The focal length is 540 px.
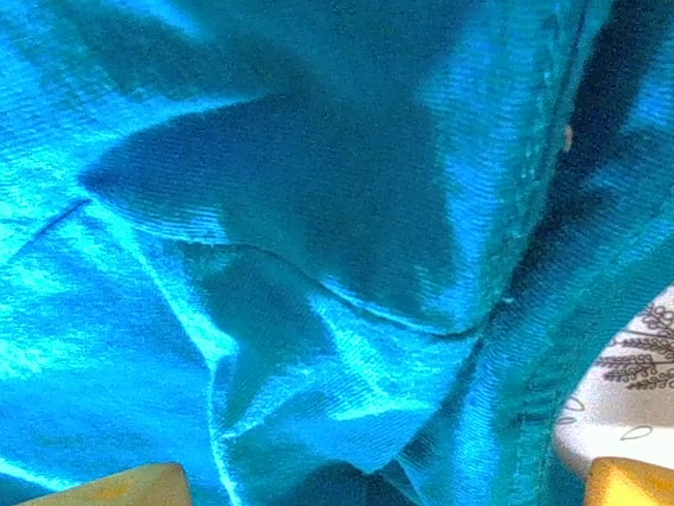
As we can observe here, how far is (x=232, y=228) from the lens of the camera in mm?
81

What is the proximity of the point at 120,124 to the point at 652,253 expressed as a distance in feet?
0.257

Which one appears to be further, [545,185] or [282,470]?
[282,470]

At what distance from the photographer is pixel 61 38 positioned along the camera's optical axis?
0.078m

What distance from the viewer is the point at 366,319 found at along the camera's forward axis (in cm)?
8.0

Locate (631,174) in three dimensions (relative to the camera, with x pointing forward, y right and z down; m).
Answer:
(0.067, 0.038, -0.010)

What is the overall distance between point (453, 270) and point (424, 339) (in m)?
0.011

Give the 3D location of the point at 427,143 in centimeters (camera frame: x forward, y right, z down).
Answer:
(7.3, 1.2, -1.5)

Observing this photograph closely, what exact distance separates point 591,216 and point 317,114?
0.040 m

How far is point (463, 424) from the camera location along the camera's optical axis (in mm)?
86

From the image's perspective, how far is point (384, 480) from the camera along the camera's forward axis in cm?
10.4

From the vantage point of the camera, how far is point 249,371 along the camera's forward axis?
88mm

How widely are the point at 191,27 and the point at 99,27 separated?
0.50 inches

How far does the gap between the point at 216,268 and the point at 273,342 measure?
0.048 feet

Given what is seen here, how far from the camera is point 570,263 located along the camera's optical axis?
0.072m

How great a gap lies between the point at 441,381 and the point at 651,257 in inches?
1.40

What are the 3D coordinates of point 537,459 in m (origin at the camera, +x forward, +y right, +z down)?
(0.086, 0.033, 0.034)

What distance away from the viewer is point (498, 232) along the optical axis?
7.1 centimetres

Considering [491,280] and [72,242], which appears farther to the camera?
[72,242]

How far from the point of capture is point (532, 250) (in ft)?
0.245

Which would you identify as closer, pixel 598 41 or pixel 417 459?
pixel 598 41
